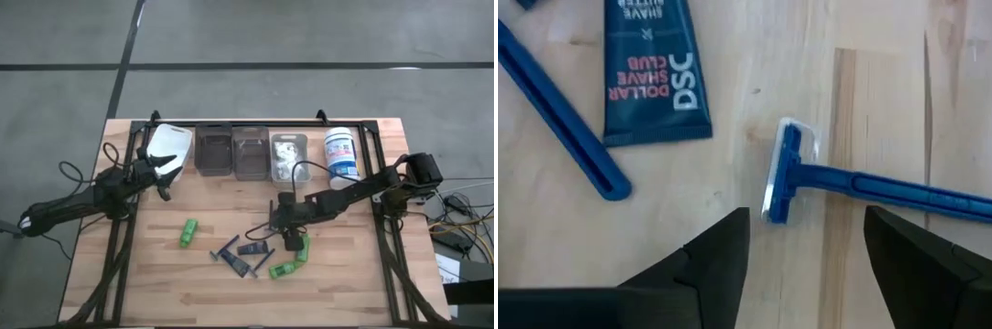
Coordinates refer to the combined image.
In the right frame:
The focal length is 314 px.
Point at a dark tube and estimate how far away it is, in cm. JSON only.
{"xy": [656, 83], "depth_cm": 13.0}
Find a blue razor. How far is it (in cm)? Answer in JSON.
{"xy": [900, 192], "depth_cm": 12.8}
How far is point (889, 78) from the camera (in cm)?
14.5
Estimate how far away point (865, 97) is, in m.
0.143
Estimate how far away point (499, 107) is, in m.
0.132
